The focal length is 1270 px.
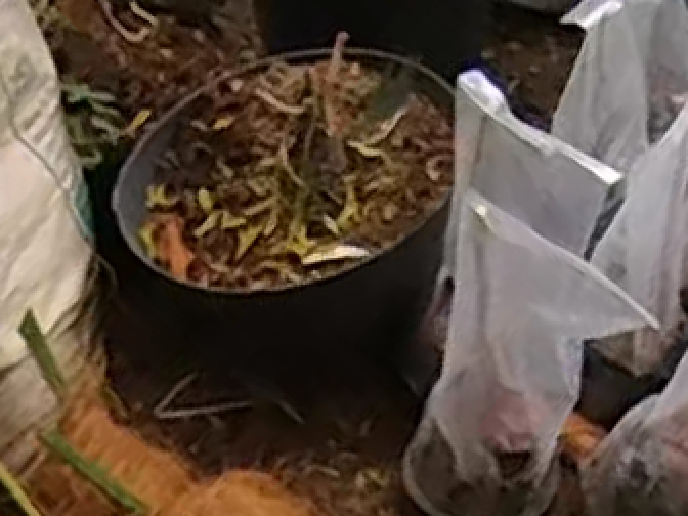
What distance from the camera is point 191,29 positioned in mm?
1025

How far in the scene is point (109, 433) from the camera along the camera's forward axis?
784 millimetres

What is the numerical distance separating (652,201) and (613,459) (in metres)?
0.160

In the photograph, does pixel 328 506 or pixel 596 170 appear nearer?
pixel 596 170

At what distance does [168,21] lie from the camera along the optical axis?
3.316ft

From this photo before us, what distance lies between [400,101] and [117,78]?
0.702 feet

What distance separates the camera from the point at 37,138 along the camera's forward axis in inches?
33.53

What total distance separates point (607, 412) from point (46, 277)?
37.5 centimetres

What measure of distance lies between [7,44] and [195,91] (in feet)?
0.533

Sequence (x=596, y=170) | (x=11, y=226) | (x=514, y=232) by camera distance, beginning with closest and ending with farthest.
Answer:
1. (x=514, y=232)
2. (x=596, y=170)
3. (x=11, y=226)

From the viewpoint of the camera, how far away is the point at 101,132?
36.47 inches

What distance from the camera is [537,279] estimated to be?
66.3cm

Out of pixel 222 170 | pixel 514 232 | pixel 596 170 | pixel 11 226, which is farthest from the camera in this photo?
pixel 222 170

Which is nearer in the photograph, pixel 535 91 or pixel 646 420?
pixel 646 420

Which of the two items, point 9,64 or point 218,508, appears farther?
point 9,64

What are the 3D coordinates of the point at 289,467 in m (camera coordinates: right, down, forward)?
(-0.037, 0.143, 0.875)

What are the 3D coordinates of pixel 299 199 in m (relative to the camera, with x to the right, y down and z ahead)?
(-0.030, -0.040, 0.864)

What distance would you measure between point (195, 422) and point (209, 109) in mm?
227

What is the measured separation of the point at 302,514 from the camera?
30.08 inches

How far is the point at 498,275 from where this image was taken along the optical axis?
67.8cm

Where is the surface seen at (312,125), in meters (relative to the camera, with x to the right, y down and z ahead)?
(-0.021, -0.088, 0.850)

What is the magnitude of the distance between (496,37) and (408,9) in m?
0.091

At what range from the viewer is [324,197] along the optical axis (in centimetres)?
86.6
